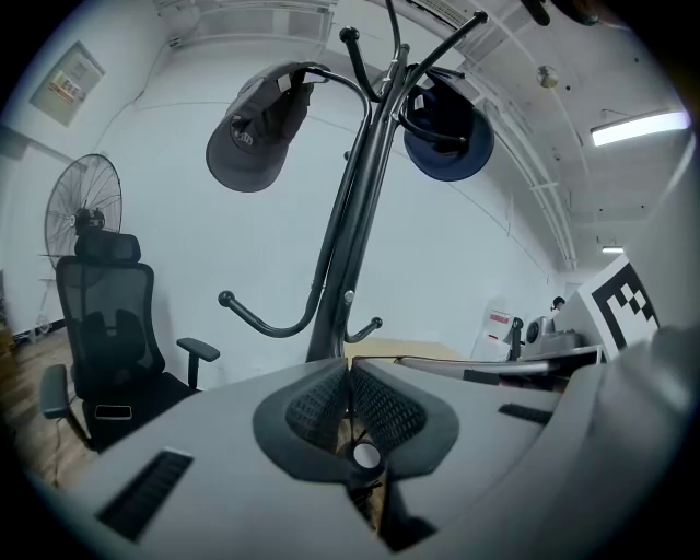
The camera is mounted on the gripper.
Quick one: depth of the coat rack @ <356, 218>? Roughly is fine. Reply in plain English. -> The depth at the coat rack @ <356, 218> is 18 cm.
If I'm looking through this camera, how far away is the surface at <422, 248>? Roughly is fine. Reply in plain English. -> The distance between the lens and the surface at <422, 248> is 125 cm.
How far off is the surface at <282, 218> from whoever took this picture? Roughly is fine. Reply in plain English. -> In camera coordinates, the surface at <282, 218> has a depth of 95 cm.
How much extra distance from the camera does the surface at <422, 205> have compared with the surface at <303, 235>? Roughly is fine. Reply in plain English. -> The depth offset of the surface at <422, 205> relative to the surface at <303, 235> is 23 cm.
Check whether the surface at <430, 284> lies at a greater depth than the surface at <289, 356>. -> yes
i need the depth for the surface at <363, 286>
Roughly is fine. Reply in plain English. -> In this image, the depth of the surface at <363, 286> is roughly 114 cm.
